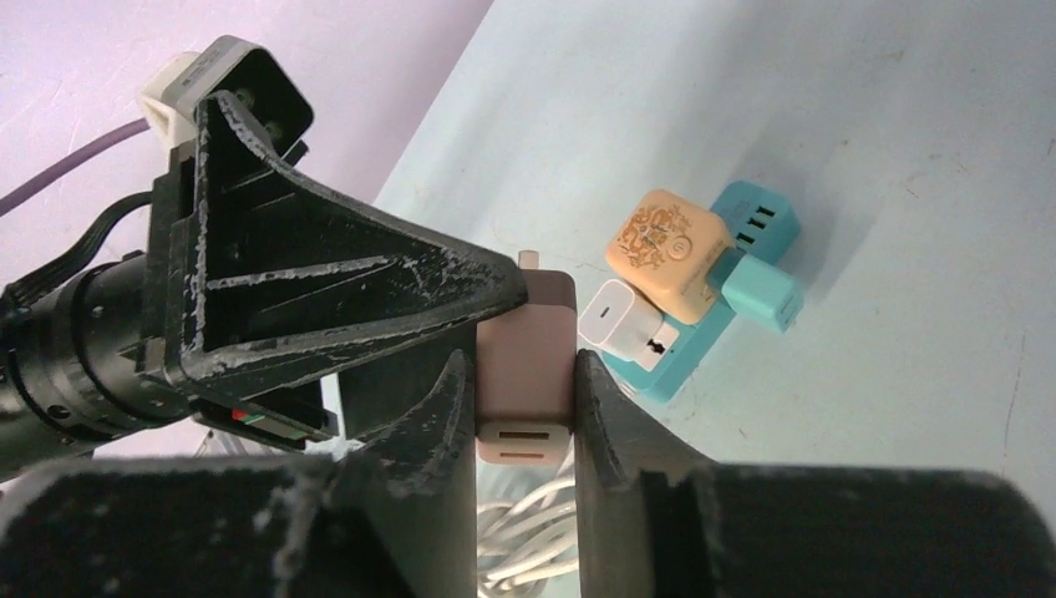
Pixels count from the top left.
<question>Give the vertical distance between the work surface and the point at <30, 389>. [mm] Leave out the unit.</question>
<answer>306</answer>
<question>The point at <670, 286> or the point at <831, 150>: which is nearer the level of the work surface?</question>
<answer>point at <831, 150></answer>
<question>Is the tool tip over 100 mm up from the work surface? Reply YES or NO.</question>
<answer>YES.</answer>
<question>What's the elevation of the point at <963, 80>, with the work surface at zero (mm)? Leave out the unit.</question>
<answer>0</answer>
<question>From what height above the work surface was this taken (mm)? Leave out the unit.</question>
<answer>346</answer>
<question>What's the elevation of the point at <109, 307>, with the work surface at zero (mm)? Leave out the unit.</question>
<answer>301</answer>
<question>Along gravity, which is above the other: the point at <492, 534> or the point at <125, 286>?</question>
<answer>point at <125, 286></answer>
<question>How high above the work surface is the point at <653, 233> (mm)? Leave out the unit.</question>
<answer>92</answer>
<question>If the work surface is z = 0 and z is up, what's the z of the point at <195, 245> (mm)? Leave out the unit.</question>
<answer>301</answer>
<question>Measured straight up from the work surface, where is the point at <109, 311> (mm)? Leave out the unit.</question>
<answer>301</answer>
